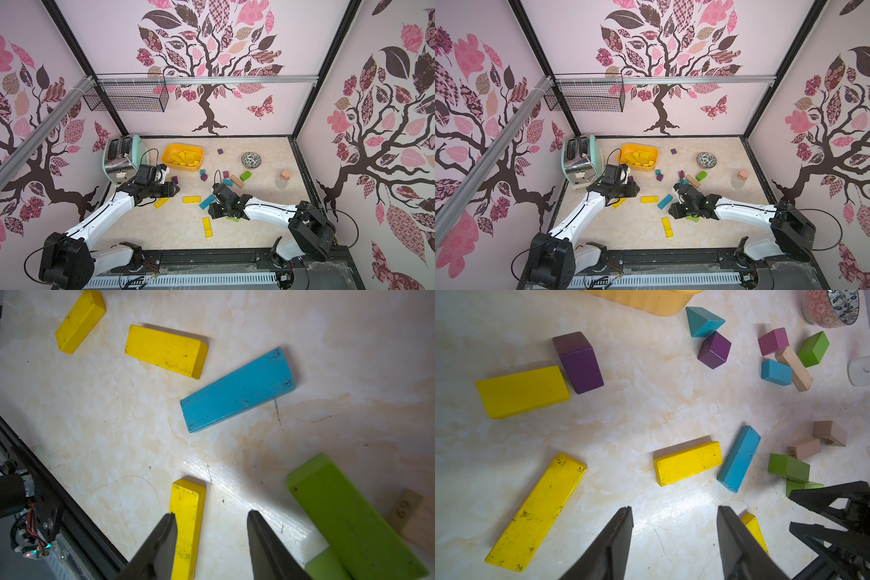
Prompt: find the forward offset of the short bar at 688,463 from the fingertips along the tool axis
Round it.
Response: 10 centimetres

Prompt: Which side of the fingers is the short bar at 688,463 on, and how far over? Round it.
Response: right by 2 centimetres

